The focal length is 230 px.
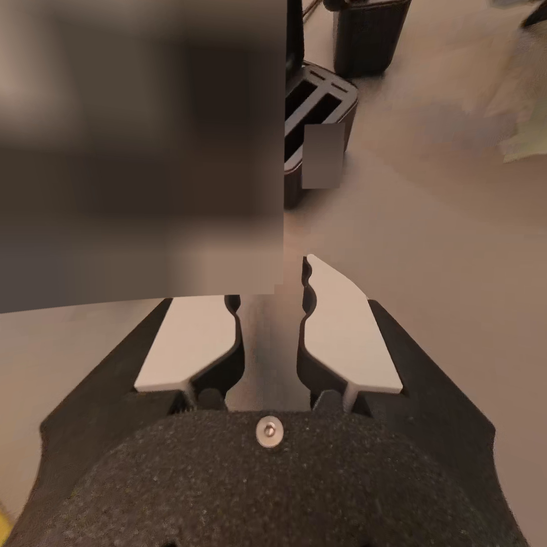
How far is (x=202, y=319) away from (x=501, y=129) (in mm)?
256

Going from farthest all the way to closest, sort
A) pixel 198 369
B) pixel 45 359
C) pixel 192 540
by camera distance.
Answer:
pixel 45 359 → pixel 198 369 → pixel 192 540

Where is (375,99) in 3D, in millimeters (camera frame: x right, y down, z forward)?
(87, -148, 196)

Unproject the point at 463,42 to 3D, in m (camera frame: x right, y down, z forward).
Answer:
(0.162, -0.197, 0.196)

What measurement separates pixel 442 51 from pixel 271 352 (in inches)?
11.37

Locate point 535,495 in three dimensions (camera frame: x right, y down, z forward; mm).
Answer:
(149, 126, 130)

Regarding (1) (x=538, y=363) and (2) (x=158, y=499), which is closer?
(2) (x=158, y=499)

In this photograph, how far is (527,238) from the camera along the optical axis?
159 mm

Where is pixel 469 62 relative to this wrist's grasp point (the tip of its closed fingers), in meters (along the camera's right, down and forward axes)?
(0.164, -0.166, 0.048)

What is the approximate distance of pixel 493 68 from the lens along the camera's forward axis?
18.8 centimetres

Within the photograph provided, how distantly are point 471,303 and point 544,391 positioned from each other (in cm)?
6.2

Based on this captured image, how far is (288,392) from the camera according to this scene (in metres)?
0.159

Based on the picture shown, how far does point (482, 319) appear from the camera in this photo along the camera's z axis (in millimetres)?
152

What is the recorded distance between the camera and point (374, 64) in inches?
7.48

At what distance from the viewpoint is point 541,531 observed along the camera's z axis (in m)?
0.126

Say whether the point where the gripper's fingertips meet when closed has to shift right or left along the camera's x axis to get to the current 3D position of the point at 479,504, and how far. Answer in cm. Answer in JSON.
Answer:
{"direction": "right", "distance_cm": 4.0}

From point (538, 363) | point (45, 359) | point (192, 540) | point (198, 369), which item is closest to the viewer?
point (192, 540)

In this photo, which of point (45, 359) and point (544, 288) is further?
point (45, 359)

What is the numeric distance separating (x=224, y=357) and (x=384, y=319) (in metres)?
0.058

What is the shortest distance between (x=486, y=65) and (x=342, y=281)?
0.242 metres

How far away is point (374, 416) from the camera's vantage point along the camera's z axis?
0.056 meters

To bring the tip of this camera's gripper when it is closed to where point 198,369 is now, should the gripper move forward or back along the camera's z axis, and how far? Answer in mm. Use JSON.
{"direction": "back", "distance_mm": 79}

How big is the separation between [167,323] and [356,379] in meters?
0.063

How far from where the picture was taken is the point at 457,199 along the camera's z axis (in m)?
0.170

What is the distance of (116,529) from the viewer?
0.037 meters

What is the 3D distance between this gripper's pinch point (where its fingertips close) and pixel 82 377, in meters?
0.177

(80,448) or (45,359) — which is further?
(45,359)
